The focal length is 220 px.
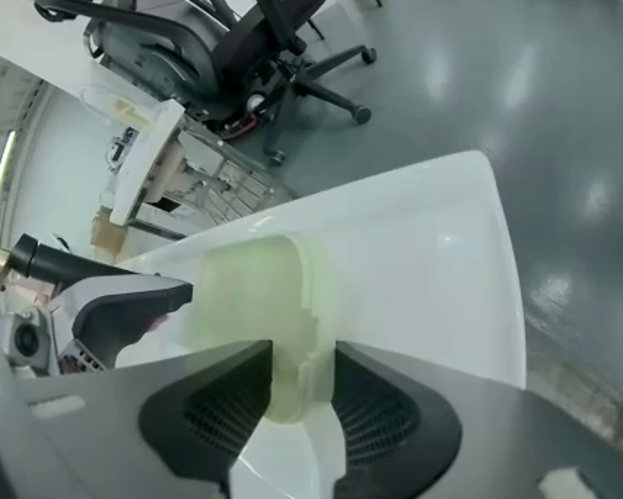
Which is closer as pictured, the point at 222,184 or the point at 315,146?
the point at 315,146

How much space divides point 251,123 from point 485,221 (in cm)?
125.4

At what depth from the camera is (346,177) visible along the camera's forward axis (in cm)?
68.8

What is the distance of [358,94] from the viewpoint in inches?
29.63

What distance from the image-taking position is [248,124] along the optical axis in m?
1.074

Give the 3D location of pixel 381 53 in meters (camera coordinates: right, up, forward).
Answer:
(0.323, 0.870, 0.746)

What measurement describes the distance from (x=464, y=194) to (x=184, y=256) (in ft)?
0.848

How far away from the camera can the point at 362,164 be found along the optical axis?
668mm

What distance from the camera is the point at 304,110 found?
892 millimetres

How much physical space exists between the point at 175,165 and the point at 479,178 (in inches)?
35.99

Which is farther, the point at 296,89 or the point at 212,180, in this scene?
the point at 212,180

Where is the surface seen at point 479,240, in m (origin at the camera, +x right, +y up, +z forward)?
(0.073, 0.003, 0.083)

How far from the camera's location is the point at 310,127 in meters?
0.838

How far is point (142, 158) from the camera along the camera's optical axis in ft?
1.886

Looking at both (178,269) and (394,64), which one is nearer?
(178,269)

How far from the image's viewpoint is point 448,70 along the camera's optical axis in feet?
1.854

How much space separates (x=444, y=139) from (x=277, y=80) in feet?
3.201

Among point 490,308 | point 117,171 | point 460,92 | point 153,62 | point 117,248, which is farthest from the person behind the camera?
point 117,248

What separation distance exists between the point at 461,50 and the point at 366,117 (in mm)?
492

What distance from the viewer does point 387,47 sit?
0.738 metres

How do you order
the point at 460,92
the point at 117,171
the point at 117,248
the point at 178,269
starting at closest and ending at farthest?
the point at 178,269
the point at 460,92
the point at 117,171
the point at 117,248

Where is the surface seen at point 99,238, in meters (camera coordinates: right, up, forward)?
(-3.307, 0.111, 2.621)

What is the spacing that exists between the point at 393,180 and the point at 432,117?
685 mm
